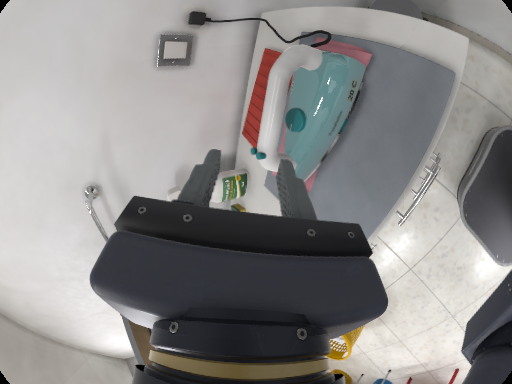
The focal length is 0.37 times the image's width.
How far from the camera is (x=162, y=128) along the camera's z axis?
455 millimetres

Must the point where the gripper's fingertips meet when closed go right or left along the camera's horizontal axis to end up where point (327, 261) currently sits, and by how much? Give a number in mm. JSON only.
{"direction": "right", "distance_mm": 32}

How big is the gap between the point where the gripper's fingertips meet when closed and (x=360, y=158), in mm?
224

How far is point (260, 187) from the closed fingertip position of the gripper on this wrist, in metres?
0.414

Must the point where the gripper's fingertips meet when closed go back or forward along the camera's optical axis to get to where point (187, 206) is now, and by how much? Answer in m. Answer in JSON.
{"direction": "back", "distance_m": 0.087}

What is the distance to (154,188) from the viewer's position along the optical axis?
552 millimetres

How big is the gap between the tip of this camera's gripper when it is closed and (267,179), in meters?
0.363

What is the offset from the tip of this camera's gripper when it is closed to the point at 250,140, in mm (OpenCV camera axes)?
(-11, -127, 377)

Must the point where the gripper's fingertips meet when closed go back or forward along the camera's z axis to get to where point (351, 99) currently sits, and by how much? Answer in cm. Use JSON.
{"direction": "forward", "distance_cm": 7.9}

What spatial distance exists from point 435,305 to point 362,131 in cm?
136.1

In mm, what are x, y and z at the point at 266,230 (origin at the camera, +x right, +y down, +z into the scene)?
(4, 15, 72)

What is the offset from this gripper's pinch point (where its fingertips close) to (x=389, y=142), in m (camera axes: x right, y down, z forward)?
(0.212, -0.052, 0.071)

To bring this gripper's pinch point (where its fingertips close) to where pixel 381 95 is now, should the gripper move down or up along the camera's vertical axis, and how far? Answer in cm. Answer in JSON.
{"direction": "up", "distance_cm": 12.5}

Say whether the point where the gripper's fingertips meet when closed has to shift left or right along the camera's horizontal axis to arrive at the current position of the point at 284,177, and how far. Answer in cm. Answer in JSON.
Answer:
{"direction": "right", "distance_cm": 2.6}

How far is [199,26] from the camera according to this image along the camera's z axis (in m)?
0.326

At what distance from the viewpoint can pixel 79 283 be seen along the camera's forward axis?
1.744 ft

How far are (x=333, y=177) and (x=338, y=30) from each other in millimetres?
292

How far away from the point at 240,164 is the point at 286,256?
596mm

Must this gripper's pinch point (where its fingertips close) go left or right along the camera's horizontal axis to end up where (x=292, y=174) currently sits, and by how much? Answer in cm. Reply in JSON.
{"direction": "right", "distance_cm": 3.3}

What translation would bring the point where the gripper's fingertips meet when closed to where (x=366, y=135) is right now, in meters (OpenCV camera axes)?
(0.187, -0.069, 0.102)
